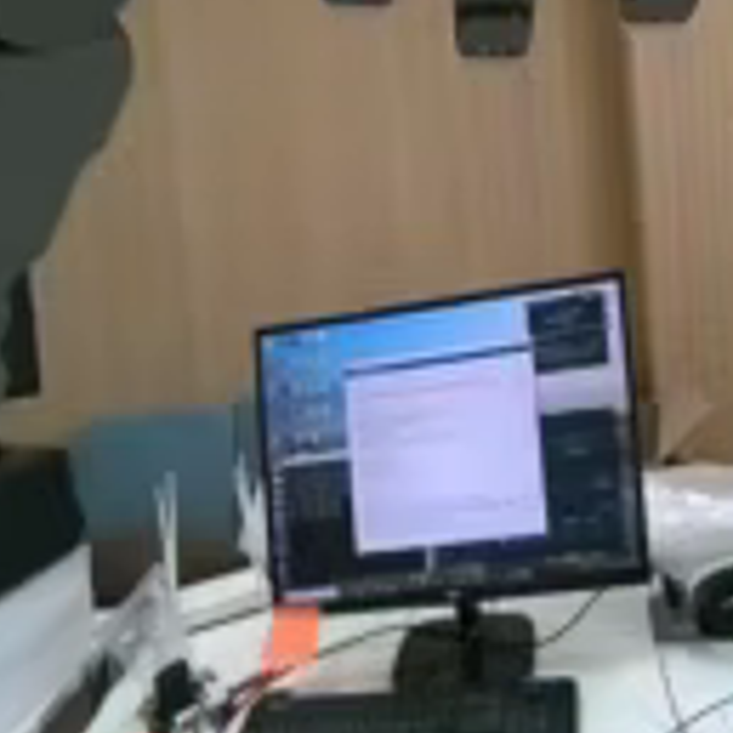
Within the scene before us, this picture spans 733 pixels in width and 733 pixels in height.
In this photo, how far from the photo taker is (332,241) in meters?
2.69

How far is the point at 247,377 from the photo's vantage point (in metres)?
2.76

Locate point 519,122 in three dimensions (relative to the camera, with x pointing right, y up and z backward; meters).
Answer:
(0.522, 0.629, -2.590)

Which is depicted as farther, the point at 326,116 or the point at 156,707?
the point at 326,116

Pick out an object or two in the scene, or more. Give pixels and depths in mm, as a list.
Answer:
- monitor [451,446]: 1086 mm

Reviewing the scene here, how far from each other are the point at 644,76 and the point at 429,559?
176.7 centimetres

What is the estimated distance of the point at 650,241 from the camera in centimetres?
242.9

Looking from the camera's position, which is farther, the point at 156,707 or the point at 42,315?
the point at 42,315

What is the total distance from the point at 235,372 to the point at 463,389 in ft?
5.84

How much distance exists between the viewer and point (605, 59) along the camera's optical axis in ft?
8.32

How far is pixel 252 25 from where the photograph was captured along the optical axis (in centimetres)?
264.3

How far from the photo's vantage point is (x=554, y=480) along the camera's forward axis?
3.440 ft

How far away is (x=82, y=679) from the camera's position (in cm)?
135.1

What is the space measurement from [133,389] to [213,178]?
0.61 m

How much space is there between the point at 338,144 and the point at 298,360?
5.297 ft

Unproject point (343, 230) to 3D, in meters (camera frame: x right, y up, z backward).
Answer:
(-0.074, 0.354, -2.687)

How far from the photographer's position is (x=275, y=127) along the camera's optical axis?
2672 mm
